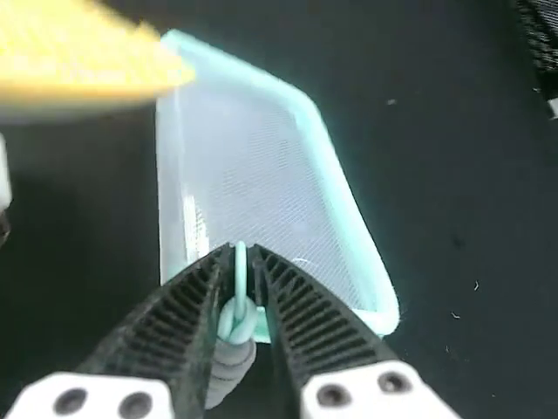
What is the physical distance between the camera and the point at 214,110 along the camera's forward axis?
0.262 meters

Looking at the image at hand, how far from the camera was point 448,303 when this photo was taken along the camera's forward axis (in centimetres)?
33.3

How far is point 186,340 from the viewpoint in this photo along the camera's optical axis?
0.091m

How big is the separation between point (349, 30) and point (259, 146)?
0.148m

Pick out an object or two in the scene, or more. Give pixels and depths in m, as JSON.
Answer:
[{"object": "pouch", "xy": [254, 174], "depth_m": 0.256}]

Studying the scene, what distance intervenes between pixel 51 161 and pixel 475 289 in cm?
34.4

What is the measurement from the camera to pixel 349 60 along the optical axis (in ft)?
1.096

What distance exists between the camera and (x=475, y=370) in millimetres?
332

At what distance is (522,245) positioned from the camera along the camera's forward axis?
0.366 meters

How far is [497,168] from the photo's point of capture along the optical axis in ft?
1.213

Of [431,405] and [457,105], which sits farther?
[457,105]

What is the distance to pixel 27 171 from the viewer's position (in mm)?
250

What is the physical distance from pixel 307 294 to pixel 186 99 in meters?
0.189

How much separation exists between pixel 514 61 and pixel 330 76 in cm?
20.7

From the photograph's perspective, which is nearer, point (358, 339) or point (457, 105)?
point (358, 339)

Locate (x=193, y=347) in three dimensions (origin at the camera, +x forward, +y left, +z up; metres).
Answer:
(0.090, 0.021, -0.031)

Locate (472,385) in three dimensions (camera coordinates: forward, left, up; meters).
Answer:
(0.329, -0.157, -0.146)

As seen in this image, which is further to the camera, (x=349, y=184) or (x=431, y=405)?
(x=349, y=184)
